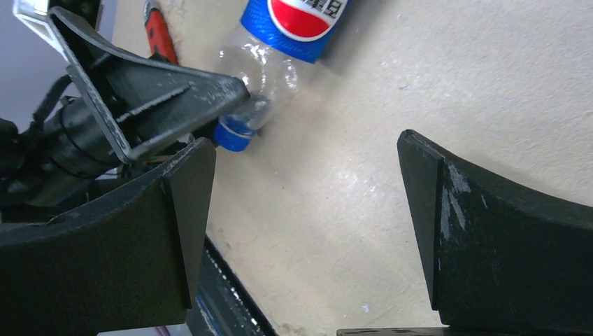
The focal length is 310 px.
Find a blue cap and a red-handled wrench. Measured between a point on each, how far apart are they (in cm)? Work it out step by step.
Blue cap: at (233, 134), depth ≈ 25.2 cm
Red-handled wrench: at (155, 24), depth ≈ 38.8 cm
Offset in the image plane ≈ 20.8 cm
Depth offset = 38.8 - 25.2 = 13.6 cm
Distance = sqrt(offset in the image plane^2 + depth offset^2) = sqrt(20.8^2 + 13.6^2) = 24.9 cm
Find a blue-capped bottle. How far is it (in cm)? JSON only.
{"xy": [278, 40], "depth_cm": 19.4}
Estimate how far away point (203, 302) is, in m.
0.333
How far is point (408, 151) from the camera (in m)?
0.128
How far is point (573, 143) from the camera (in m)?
0.140
